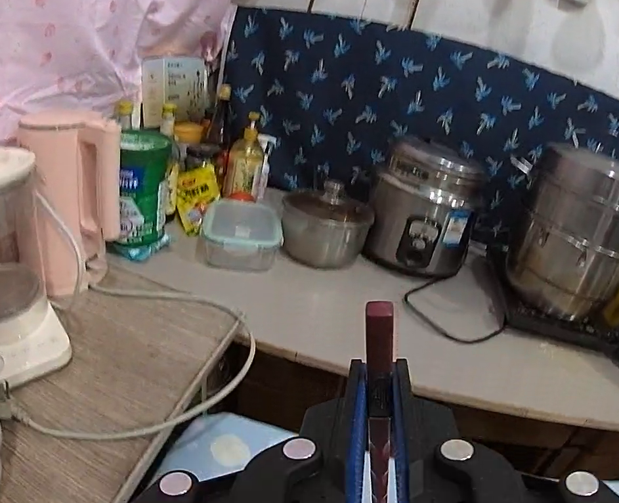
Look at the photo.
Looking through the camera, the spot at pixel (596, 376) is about 60cm away.
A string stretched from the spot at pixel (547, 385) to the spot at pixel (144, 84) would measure 104cm.
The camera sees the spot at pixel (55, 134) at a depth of 42cm.
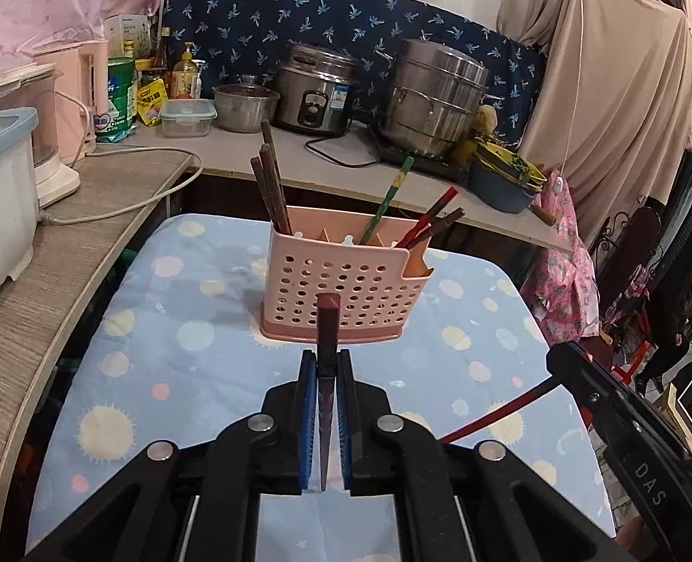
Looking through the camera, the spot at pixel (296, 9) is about 82cm away.
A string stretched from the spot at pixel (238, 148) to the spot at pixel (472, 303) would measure 62cm.
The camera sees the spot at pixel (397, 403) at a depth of 36cm.
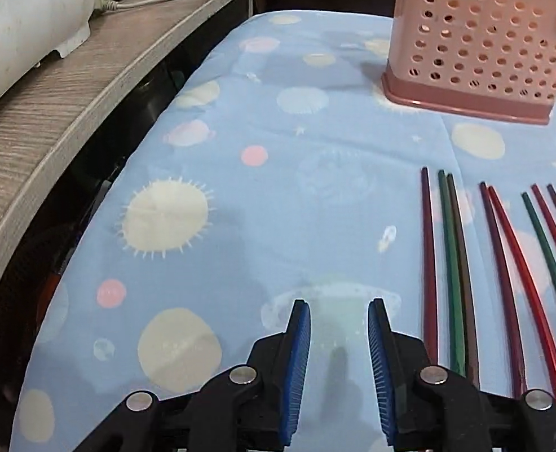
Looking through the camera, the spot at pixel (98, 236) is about 22cm away.
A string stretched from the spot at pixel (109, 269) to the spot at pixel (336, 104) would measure 23cm.
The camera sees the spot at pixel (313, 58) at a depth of 35cm.
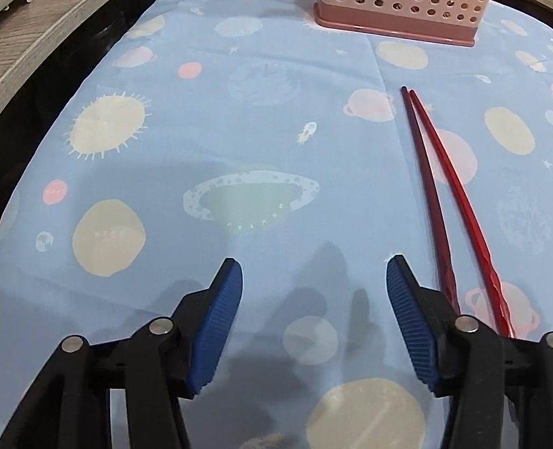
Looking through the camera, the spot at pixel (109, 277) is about 16cm away.
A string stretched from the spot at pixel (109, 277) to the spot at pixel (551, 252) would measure 27cm.
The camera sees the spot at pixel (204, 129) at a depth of 20cm.
